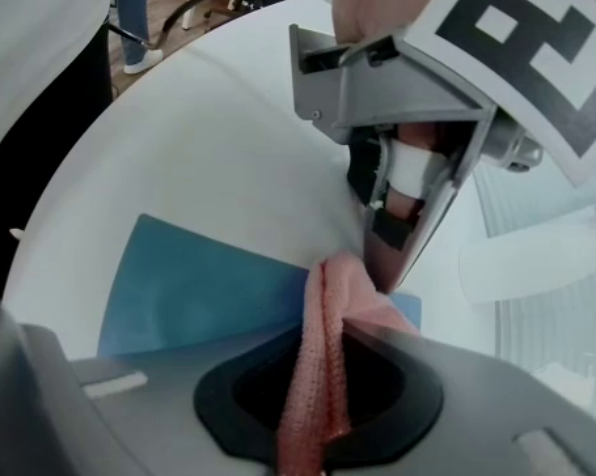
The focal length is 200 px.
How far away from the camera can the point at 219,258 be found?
3.99 inches

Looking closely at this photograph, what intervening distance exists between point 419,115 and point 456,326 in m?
0.280

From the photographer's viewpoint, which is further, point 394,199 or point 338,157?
point 338,157

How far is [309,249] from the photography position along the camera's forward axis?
0.136 metres

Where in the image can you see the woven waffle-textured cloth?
[318, 372]

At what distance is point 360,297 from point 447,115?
0.098 meters

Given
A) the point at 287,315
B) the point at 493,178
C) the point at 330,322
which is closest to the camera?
the point at 330,322

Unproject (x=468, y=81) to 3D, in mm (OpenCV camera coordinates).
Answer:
(56, -52, 40)

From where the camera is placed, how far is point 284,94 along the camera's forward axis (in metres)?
0.162

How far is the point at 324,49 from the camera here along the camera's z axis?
103 mm

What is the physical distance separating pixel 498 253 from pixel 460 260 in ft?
0.188

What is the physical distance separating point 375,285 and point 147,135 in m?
0.181

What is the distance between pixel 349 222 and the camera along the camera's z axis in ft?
0.517

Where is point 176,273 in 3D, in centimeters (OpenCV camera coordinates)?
(-5.9, 1.8, 9.1)

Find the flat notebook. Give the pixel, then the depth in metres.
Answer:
[195,292], 0.093 metres

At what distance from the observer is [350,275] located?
108mm

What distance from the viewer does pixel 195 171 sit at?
113mm

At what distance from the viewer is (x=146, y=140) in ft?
0.335

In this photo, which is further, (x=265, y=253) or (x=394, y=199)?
(x=265, y=253)
